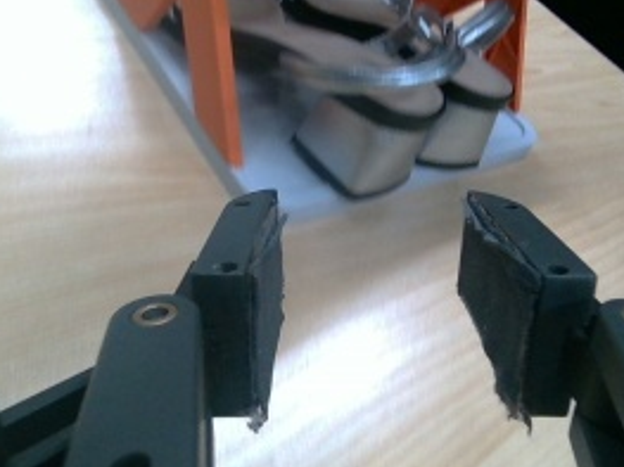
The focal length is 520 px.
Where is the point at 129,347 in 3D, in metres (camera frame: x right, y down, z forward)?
(-0.024, 0.015, 0.067)

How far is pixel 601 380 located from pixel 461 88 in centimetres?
21.0

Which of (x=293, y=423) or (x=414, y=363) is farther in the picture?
(x=414, y=363)

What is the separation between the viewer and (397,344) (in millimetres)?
219

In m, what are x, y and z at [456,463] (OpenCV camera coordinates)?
(0.056, 0.088, 0.192)

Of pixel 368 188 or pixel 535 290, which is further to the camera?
pixel 368 188

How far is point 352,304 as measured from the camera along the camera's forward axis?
22.6cm

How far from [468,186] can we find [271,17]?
6.30 inches

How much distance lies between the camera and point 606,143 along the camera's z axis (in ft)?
1.38

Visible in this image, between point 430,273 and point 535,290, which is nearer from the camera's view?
point 535,290

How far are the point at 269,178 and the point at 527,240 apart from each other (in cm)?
17.0

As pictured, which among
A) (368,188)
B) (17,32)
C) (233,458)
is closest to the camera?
(233,458)

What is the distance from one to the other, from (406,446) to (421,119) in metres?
0.14

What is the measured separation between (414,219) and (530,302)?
0.659 feet

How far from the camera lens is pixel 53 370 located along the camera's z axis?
170mm

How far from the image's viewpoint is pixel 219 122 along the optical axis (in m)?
0.24

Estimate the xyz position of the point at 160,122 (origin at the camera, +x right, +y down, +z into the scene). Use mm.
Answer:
(-76, -56, 262)

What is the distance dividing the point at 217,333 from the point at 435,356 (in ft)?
0.53

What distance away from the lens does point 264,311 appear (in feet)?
0.29

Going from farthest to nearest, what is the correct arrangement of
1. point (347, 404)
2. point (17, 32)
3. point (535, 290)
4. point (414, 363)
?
point (17, 32) → point (414, 363) → point (347, 404) → point (535, 290)

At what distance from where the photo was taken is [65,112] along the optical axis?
0.25 m

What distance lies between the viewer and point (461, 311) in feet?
0.80

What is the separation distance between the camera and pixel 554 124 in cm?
41.0
